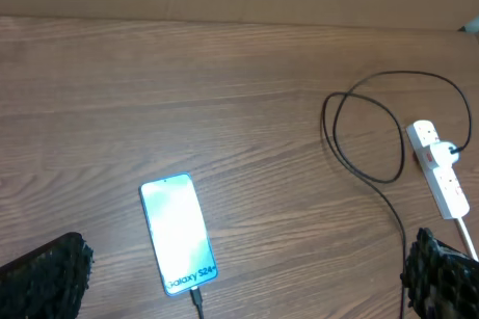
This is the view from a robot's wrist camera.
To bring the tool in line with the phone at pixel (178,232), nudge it left.
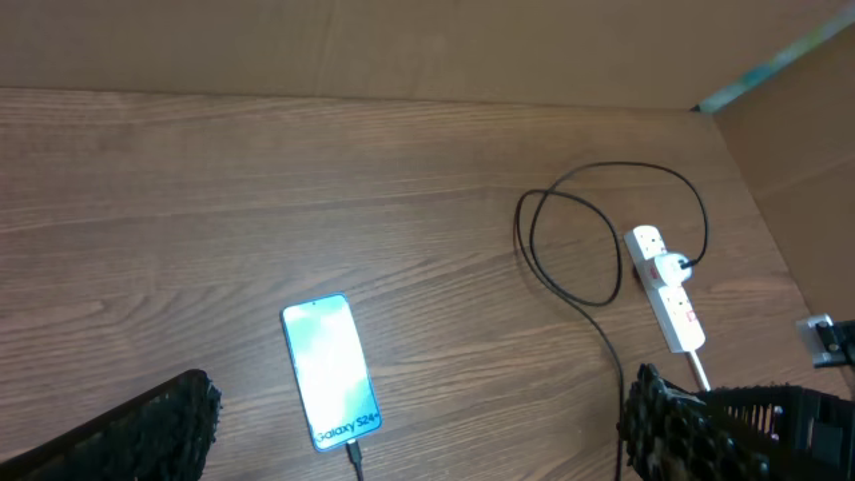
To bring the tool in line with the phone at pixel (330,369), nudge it left.
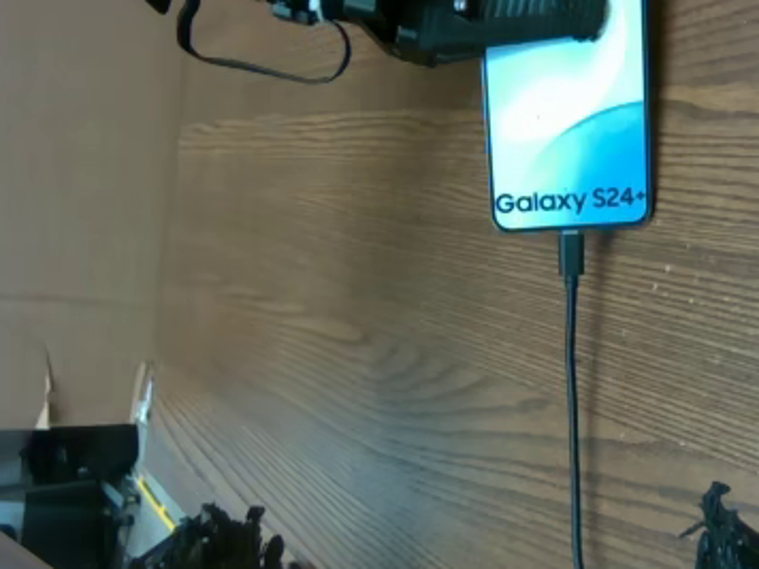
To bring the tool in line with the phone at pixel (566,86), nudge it right.
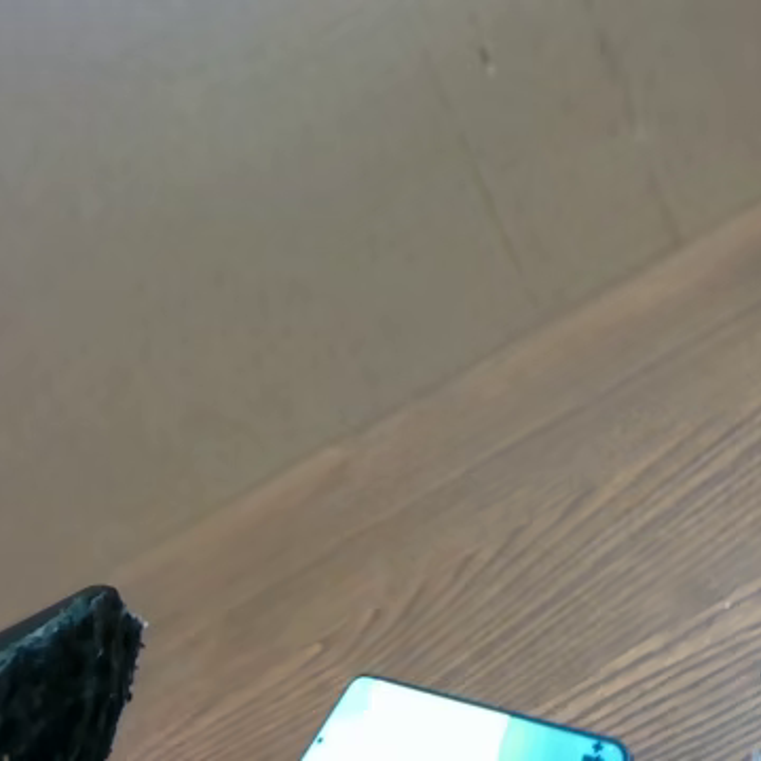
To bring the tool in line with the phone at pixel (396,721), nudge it left.
